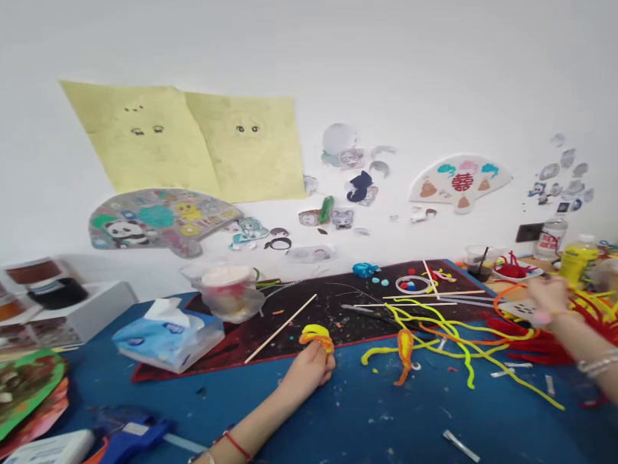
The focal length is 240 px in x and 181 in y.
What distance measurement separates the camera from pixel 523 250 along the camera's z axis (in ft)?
2.444

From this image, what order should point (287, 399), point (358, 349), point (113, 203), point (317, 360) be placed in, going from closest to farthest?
point (287, 399), point (317, 360), point (358, 349), point (113, 203)

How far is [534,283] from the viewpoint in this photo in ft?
1.166

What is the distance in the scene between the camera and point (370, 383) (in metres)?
0.358

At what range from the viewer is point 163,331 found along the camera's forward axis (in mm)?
470

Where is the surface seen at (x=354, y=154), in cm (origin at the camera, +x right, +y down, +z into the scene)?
(11.9, -25.9, 59.5)

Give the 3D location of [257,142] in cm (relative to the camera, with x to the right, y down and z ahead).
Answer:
(-10.9, -27.1, 58.3)

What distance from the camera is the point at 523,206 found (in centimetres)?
67.9

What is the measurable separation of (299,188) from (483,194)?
0.550 meters

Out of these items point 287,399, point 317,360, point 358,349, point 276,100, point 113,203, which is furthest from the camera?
point 113,203

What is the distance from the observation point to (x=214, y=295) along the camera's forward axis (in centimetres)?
52.7

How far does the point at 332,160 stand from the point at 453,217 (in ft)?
1.420

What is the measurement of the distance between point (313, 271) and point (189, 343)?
36.3 centimetres

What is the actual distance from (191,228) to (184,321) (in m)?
0.313

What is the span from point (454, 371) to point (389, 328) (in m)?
0.139

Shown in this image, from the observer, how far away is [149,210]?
2.135ft

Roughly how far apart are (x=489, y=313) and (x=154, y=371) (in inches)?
24.65

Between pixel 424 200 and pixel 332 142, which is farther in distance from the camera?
pixel 424 200

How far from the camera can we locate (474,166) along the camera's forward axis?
612mm

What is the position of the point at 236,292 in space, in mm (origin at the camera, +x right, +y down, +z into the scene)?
(-134, 158, 521)

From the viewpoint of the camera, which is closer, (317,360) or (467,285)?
(317,360)

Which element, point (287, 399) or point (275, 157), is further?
point (275, 157)

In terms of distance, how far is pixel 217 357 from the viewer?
0.467 metres
